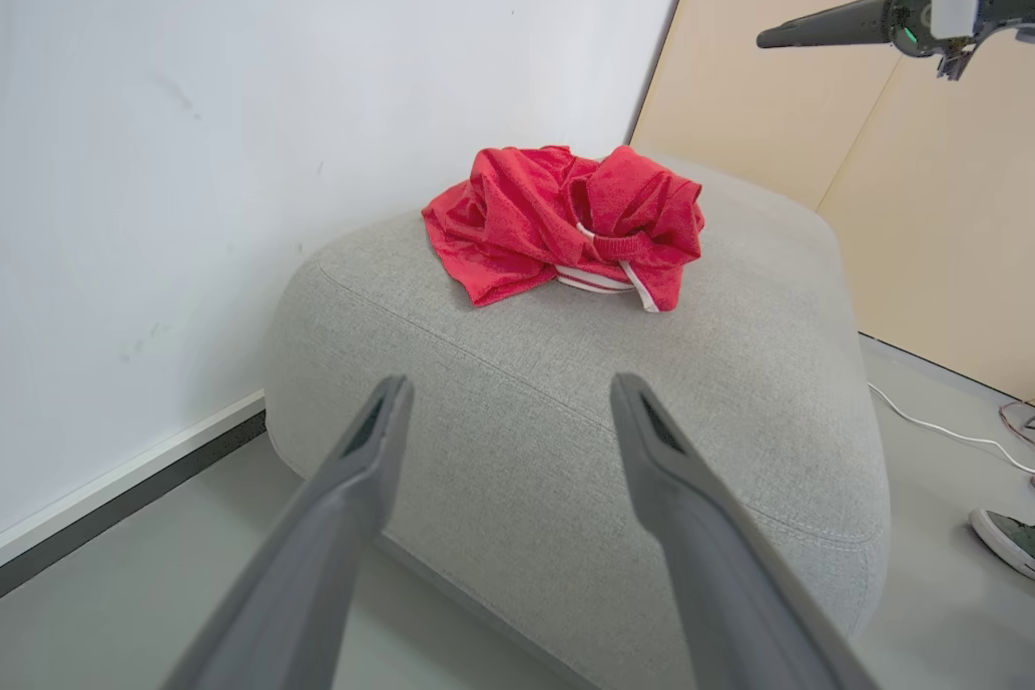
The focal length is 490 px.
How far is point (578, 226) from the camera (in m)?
0.405
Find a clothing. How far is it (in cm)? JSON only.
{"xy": [548, 219], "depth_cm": 40.2}
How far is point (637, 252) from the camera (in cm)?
40.2
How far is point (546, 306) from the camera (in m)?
0.414
